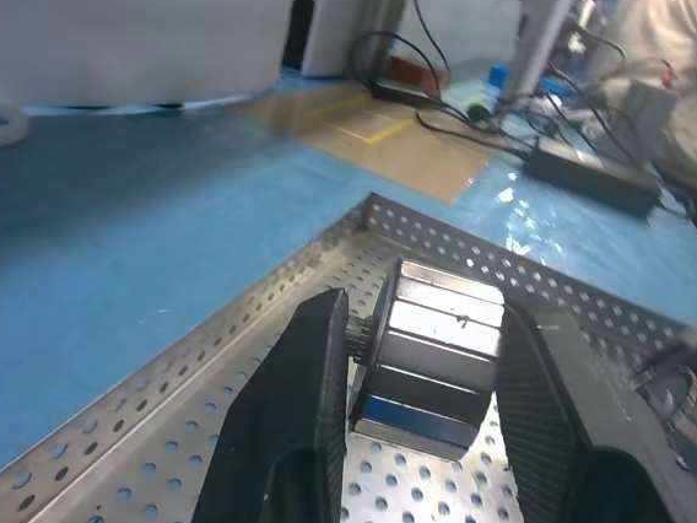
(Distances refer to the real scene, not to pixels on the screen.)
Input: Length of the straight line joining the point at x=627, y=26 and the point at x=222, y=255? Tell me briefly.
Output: Best guess: 1373 mm.
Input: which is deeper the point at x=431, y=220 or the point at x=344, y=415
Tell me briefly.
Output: The point at x=431, y=220 is the more distant one.
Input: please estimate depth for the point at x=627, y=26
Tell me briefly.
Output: Close to 1263 mm.
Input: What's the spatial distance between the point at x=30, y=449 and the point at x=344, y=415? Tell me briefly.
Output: The distance is about 177 mm.
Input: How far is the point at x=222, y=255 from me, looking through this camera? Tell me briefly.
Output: That's 384 mm.
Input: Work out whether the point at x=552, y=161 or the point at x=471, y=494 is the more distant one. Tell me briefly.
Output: That's the point at x=552, y=161.
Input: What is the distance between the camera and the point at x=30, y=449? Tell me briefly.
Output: Somewhere near 193 mm.
